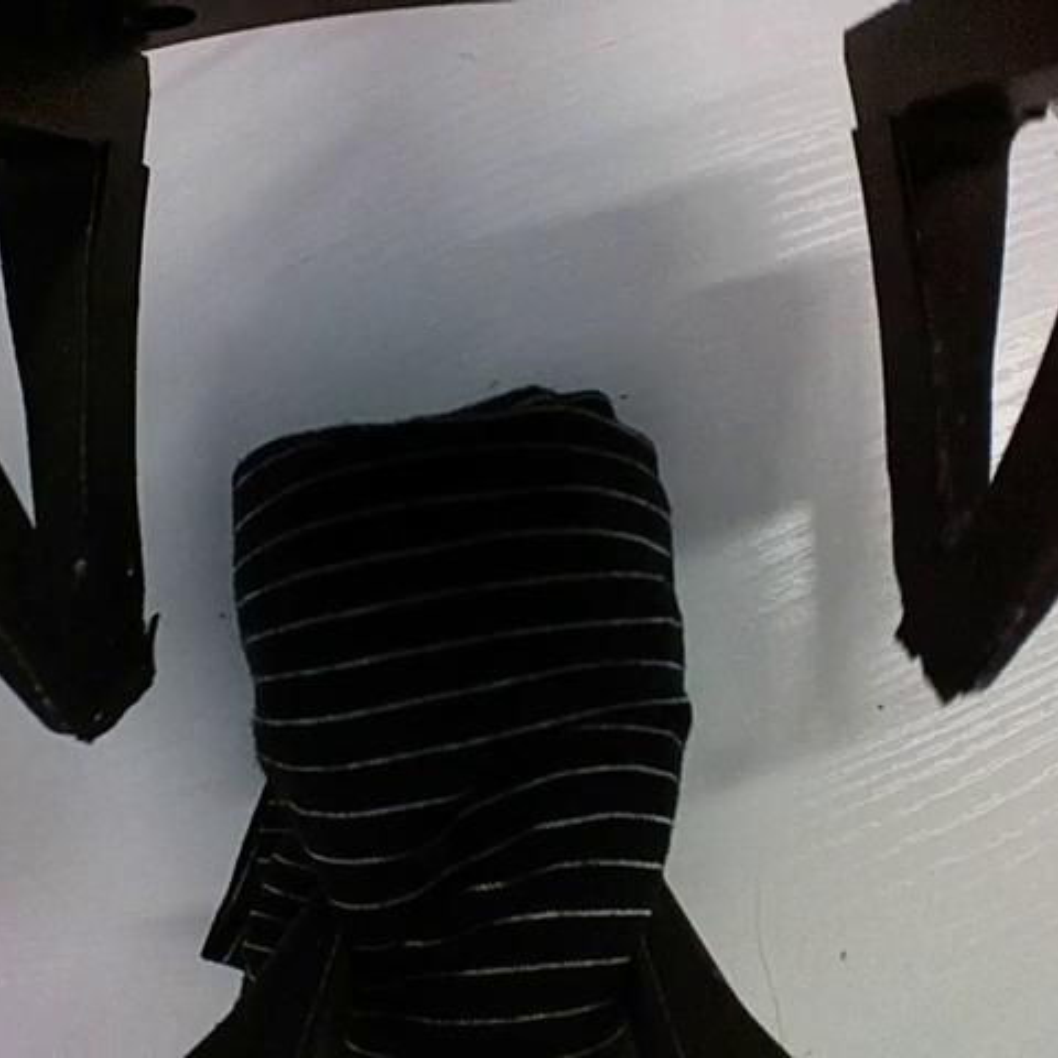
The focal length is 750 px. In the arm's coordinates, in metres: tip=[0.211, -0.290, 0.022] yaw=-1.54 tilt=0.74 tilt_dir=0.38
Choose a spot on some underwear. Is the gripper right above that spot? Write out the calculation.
Underwear: pixel (457, 662)
Where the gripper would land: (488, 903)
Gap right in the picture ≈ 0.005 m (measured parallel to the ground, though from here the point appears left of the landing spot)
Gap up in the picture ≈ 0.033 m
Picture right, in the arm's axes = (cos(yaw), sin(yaw)) = (cos(-1.54), sin(-1.54)) = (0.031, -1.000)
Picture up, in the arm's axes = (-sin(yaw), cos(yaw)) = (1.000, 0.031)
Move = gap right × picture right + gap up × picture up = 0.005 × (0.031, -1.000) + 0.033 × (1.000, 0.031) = (0.033, -0.004) m
New position = tip + move = (0.211, -0.290) + (0.033, -0.004) = (0.244, -0.294) m
Distance to move = √(0.033² + (-0.004)²) = 0.033 m
Lined up (within 0.02 m)? 0.033 ≥ 0.02, so no
